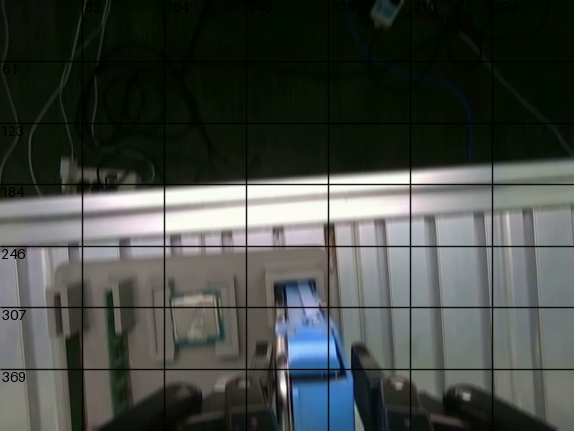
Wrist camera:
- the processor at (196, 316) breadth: 3.6 centimeters.
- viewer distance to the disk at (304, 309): 17.8 centimeters.
